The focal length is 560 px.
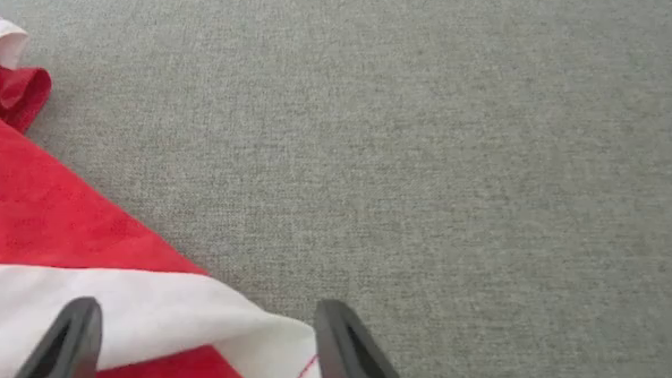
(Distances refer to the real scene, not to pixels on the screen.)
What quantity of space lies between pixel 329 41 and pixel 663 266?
0.491 feet

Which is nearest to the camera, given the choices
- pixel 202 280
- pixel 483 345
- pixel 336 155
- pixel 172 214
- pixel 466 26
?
pixel 202 280

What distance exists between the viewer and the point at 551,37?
26.3cm

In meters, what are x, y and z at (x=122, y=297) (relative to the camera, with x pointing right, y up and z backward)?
(-0.049, -0.025, -0.121)

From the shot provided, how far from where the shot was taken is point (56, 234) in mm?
133

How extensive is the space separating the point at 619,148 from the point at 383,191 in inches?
3.29

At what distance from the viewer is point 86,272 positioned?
124mm

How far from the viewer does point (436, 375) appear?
0.151m

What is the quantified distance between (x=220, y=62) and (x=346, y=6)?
0.239 ft

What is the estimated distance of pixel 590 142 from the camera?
0.712ft

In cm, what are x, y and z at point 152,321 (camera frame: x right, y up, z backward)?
(-4.1, -3.0, -12.0)

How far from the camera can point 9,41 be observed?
0.192m

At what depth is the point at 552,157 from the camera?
210 mm

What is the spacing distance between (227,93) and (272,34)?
47mm

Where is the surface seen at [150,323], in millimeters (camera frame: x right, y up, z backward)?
(-42, -30, -119)

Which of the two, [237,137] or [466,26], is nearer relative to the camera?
[237,137]

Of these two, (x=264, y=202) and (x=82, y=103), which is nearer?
(x=264, y=202)

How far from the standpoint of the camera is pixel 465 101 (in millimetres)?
229

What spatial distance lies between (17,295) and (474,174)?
14.8 cm

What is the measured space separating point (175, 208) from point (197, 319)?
0.219ft

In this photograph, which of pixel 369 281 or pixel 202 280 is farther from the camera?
pixel 369 281

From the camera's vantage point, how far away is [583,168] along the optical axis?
0.682ft

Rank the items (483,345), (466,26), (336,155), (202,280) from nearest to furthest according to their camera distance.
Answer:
(202,280) → (483,345) → (336,155) → (466,26)
